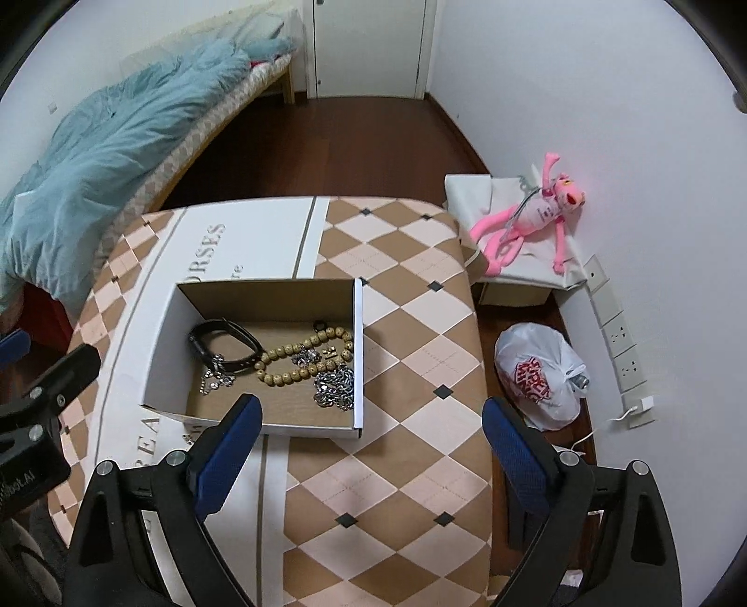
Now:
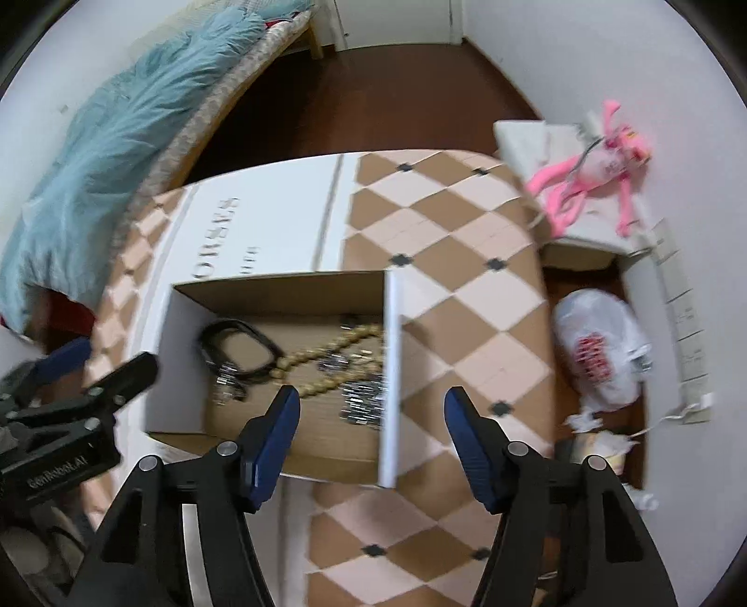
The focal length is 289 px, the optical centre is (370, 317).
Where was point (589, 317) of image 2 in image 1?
[527, 346]
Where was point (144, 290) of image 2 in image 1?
[130, 296]
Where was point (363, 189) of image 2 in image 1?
[331, 227]
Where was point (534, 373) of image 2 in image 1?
[468, 365]
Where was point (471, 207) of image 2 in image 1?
[417, 244]
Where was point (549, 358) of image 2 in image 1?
[480, 356]
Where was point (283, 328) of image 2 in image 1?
[264, 330]
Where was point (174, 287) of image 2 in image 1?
[177, 285]
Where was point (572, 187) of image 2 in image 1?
[511, 232]
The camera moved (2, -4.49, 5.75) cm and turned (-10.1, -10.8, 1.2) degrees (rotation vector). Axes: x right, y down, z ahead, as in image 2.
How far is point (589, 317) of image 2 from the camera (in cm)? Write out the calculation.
Match in image 1: (527, 346)
Lens distortion: too large to triangulate
Depth ~ 50.1 cm
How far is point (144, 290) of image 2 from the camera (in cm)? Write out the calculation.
Match in image 1: (130, 296)
Lens distortion: too large to triangulate
Depth ~ 28.8 cm
